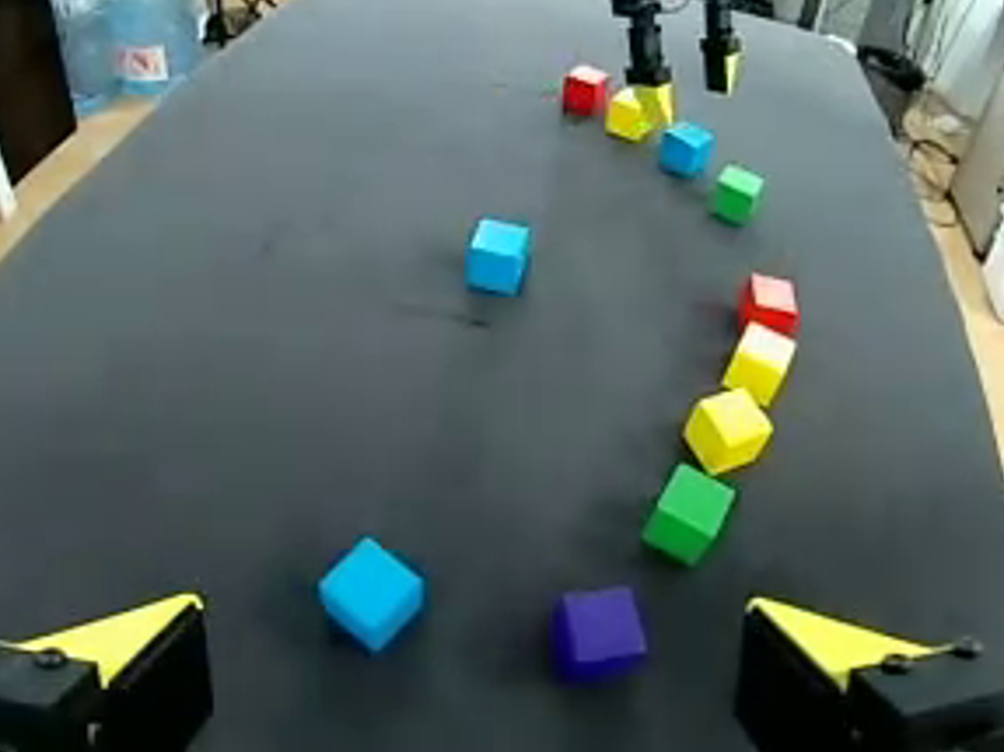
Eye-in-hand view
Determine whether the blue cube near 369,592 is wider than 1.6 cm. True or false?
True.
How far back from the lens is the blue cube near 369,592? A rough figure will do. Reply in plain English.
From the viewpoint of this photo, the blue cube near 369,592 is 11 in away.
